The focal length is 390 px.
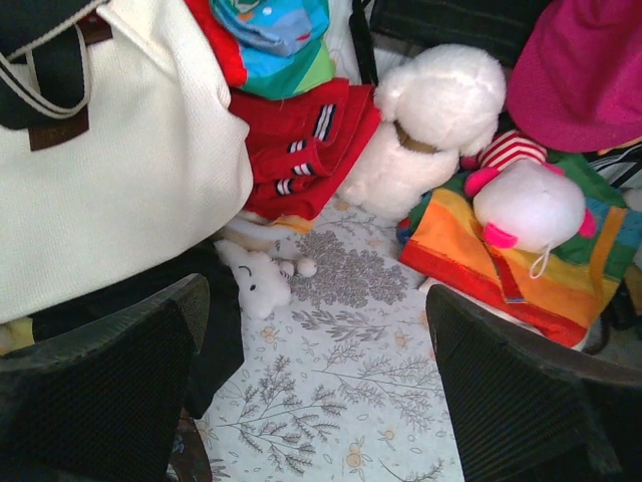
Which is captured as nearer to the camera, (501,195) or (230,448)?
(230,448)

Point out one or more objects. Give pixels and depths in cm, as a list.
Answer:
- fluffy white plush lamb (441,109): 39.4 cm

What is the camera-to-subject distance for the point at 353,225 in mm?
513

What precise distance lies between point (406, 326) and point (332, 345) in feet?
0.301

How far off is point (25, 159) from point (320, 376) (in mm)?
320

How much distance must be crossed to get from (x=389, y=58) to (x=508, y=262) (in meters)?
0.282

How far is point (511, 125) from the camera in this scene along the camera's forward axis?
50.7 cm

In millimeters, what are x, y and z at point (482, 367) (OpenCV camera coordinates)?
(42, 30, 100)

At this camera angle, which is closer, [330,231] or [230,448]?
[230,448]

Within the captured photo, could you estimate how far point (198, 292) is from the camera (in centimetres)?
14.1

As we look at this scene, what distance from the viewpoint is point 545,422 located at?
0.072m

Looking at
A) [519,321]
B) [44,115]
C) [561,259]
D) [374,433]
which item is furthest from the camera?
[561,259]

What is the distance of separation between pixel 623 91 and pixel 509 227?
0.168 meters

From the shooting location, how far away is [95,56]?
1.042ft

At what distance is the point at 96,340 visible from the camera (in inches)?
3.33

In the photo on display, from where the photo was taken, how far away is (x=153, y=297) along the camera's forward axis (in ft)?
0.392

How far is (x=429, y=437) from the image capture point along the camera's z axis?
1.253 ft

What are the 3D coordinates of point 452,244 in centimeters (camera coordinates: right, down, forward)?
(15.5, -0.4, 45.5)
